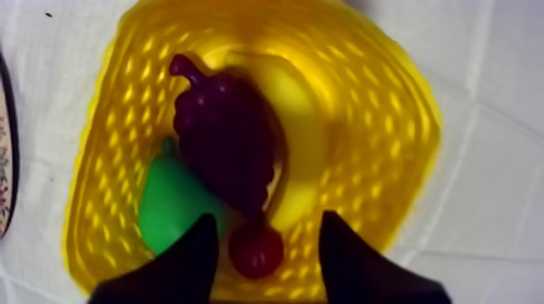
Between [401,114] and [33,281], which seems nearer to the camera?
[401,114]

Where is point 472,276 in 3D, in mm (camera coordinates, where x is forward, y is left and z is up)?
(324, -244, -158)

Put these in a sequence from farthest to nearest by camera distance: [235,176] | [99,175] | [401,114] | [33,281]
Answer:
[33,281]
[235,176]
[401,114]
[99,175]

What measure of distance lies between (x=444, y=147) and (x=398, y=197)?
0.391ft

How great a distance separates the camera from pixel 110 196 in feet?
0.573

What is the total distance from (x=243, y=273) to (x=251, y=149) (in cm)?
10.6

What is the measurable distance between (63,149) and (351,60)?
0.780 ft

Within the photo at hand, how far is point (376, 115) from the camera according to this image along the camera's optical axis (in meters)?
0.197

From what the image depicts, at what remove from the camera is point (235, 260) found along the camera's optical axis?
237 millimetres

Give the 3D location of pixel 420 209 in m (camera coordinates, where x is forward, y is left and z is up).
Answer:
(0.282, -0.136, -0.055)

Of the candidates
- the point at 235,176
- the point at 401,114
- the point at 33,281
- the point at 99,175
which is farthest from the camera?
the point at 33,281

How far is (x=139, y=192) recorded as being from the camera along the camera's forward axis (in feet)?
0.642

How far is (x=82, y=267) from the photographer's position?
0.489 ft

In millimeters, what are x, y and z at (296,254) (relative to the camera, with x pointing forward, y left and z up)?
(242, -13, -81)

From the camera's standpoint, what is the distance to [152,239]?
7.57 inches

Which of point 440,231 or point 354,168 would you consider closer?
point 354,168

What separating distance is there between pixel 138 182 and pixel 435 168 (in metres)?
0.254

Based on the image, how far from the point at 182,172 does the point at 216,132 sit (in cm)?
3.6

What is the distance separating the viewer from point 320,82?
21.1 centimetres

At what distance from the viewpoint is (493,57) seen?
25.0 cm

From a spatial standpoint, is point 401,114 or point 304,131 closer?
point 401,114

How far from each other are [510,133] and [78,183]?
382 mm

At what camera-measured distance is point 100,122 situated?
0.455 feet
